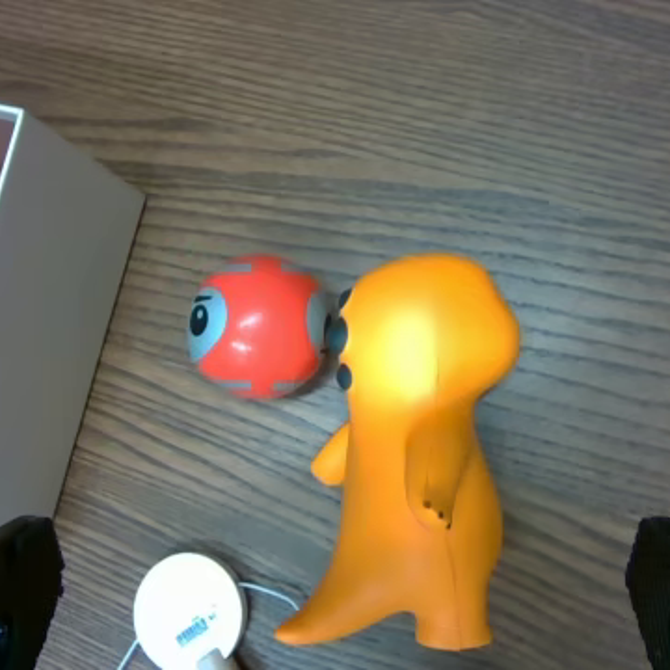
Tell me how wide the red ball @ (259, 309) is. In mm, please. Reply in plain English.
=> From the image, the width of the red ball @ (259, 309) is estimated at 53 mm.
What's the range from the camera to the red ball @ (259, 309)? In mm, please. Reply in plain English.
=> Looking through the camera, the red ball @ (259, 309) is about 226 mm away.
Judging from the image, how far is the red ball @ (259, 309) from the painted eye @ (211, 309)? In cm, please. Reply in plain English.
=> The distance from the red ball @ (259, 309) to the painted eye @ (211, 309) is 1.9 cm.
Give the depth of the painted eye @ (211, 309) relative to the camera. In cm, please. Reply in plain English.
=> In camera coordinates, the painted eye @ (211, 309) has a depth of 22.8 cm.
